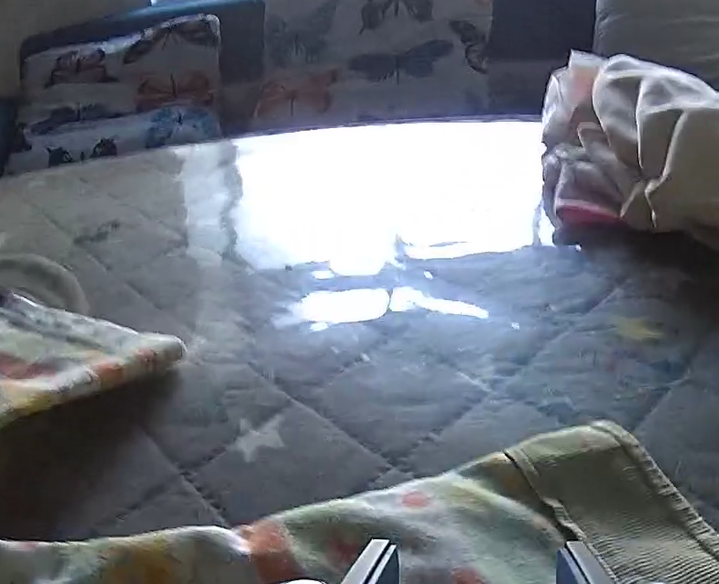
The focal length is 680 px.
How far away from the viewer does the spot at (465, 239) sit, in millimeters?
364 millimetres
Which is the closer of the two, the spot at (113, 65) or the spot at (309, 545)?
The spot at (309, 545)
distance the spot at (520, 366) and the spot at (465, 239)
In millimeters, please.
118 millimetres
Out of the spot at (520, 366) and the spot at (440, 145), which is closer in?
The spot at (520, 366)
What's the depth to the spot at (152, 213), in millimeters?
445 millimetres
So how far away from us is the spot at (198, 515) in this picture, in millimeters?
210 millimetres
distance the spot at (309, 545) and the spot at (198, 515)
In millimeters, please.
60 millimetres
